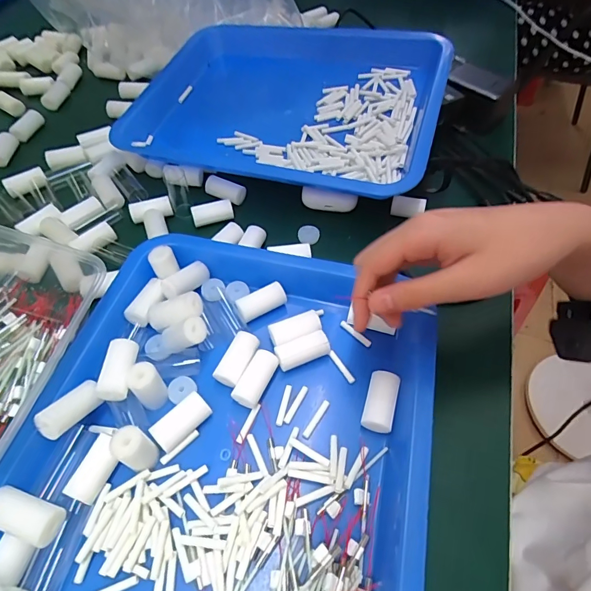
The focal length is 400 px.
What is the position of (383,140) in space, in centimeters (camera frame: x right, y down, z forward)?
(9.0, -15.9, 41.5)

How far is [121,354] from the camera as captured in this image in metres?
0.287

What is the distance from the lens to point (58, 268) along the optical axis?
1.174 ft

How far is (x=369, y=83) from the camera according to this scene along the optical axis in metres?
0.484

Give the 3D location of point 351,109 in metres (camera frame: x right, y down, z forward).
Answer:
(0.063, -0.208, 0.450)

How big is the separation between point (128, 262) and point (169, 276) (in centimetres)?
4.8

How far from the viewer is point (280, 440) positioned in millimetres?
283

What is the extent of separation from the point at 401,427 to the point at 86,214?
0.355 m

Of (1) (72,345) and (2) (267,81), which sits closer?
(1) (72,345)

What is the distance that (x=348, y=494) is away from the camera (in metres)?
0.261

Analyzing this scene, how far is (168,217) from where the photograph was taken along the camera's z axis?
0.418 meters

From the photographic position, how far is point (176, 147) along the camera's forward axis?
434 millimetres

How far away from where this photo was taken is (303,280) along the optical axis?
347 mm

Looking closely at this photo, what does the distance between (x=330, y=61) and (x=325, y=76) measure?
0.061ft

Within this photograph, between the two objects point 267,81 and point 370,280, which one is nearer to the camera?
point 370,280

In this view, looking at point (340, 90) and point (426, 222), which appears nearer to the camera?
point (426, 222)

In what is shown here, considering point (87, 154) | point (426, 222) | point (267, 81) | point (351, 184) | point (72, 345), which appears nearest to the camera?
point (426, 222)

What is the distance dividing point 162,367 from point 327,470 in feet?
0.468

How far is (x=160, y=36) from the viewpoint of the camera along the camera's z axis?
22.37 inches

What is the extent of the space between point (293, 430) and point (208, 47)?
0.508 m

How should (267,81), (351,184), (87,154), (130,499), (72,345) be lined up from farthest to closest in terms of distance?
(267,81), (87,154), (351,184), (72,345), (130,499)

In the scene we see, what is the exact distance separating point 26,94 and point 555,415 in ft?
4.093

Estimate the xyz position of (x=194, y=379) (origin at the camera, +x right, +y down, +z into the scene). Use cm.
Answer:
(-7.7, 6.4, 30.6)
